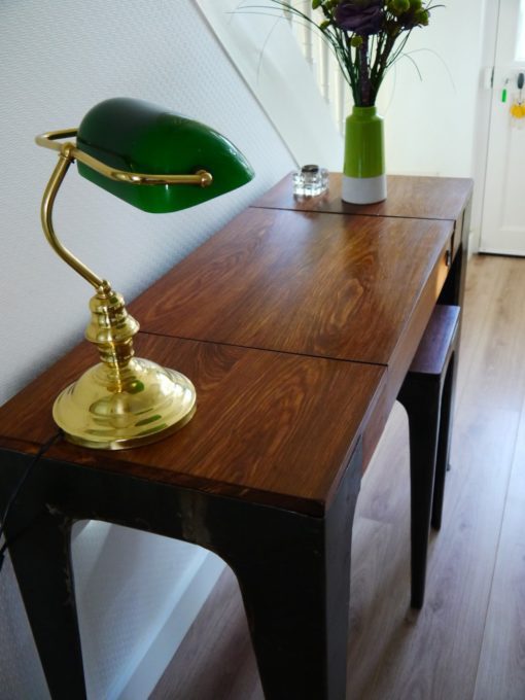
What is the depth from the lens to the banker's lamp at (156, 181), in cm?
72.9
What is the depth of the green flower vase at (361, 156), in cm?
147.6
